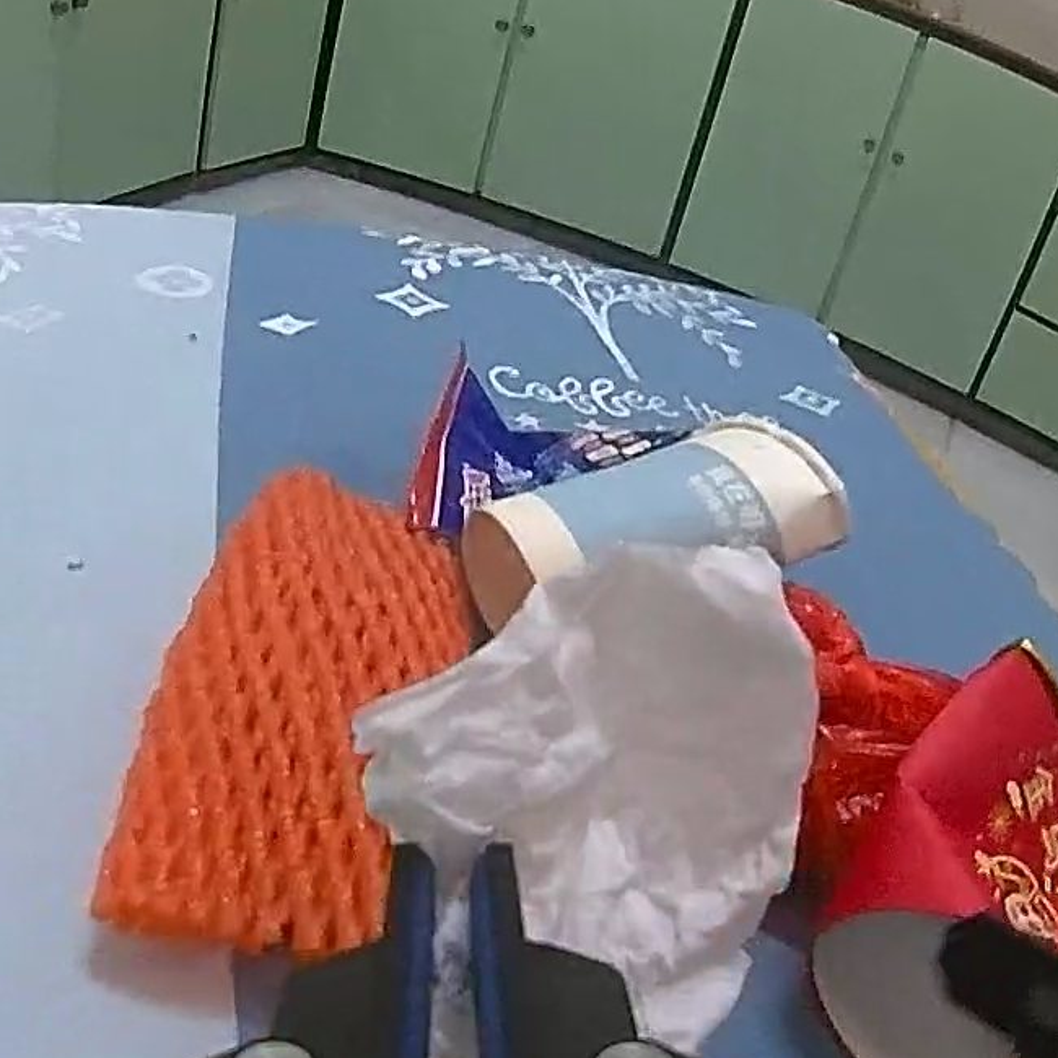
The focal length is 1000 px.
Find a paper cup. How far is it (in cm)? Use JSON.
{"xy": [746, 482], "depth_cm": 21.7}
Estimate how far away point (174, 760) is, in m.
0.185
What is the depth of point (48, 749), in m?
0.206
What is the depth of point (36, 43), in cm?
135.9
